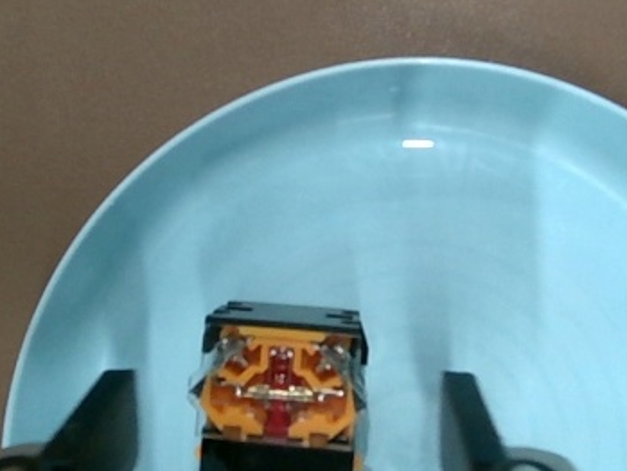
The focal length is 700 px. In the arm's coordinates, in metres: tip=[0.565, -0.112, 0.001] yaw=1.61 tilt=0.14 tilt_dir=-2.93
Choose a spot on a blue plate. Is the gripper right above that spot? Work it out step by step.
Blue plate: pixel (514, 234)
Going straight down, the gripper lands at: (287, 425)
Error right in the image ≈ 0.055 m
Error up in the image ≈ 0.044 m
Image right, in the arm's axes = (cos(yaw), sin(yaw)) = (cos(1.61), sin(1.61)) = (-0.039, 0.999)
Image up, in the arm's axes = (-sin(yaw), cos(yaw)) = (-0.999, -0.039)
Move = error right × image right + error up × image up = 0.055 × (-0.039, 0.999) + 0.044 × (-0.999, -0.039) = (-0.046, 0.053) m
Target = tip + move = (0.565, -0.112) + (-0.046, 0.053) = (0.519, -0.059) m
Length of the move = √((-0.046)² + 0.053²) = 0.070 m
Lined up (within 0.02 m)? 0.070 ≥ 0.02, so no
